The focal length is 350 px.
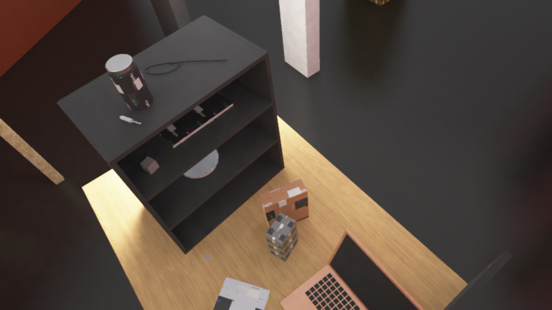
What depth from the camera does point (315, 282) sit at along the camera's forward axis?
121.6 centimetres

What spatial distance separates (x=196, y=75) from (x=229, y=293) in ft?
2.42

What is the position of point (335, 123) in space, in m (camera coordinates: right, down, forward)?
(0.431, -0.226, 2.571)

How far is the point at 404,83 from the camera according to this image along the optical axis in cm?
274.4

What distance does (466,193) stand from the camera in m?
2.15

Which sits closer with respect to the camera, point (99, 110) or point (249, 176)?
point (99, 110)

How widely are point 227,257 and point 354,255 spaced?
47.4 centimetres

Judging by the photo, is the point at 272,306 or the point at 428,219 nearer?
the point at 272,306

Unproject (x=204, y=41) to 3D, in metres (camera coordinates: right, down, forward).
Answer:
(-0.221, -0.352, 1.099)

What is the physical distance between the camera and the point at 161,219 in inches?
43.81

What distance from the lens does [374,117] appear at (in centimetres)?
257.2

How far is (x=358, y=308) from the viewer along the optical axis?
1153 millimetres

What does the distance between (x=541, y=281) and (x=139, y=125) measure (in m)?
2.07

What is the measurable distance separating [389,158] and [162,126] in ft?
5.83

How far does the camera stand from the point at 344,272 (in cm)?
118.4

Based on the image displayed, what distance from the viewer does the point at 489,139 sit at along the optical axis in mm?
2357

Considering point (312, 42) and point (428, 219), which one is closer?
point (428, 219)

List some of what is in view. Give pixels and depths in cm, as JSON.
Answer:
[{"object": "jar", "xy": [129, 82], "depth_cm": 86.4}, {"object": "box", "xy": [286, 202], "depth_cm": 122.2}]
